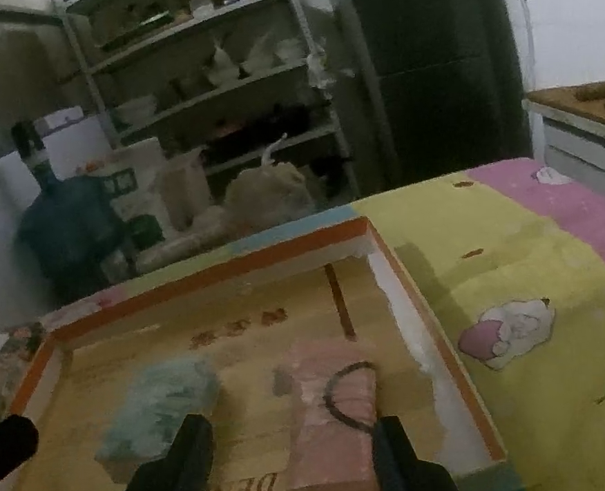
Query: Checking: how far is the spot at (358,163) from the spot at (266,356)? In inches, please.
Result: Approximately 76 inches
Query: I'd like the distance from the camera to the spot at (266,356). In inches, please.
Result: Approximately 10 inches
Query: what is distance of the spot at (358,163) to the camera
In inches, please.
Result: Approximately 83 inches
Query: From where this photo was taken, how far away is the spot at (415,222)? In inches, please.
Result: Approximately 14 inches
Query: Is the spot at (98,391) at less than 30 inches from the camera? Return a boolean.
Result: True
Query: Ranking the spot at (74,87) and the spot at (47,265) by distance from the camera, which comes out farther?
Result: The spot at (74,87)
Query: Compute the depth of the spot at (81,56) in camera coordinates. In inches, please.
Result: Approximately 64 inches
